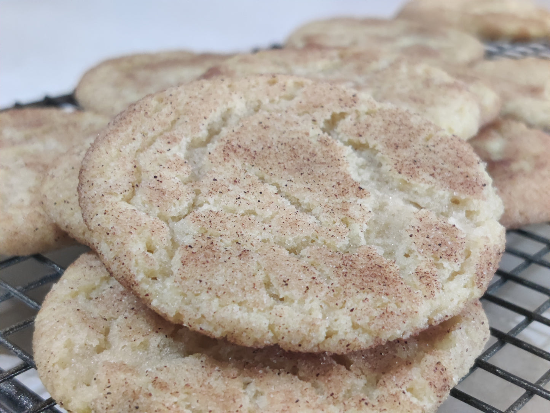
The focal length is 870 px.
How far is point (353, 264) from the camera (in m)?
0.16
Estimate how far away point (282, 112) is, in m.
0.19
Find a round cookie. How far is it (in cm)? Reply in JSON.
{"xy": [290, 213], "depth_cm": 16.9}
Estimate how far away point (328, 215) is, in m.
0.17
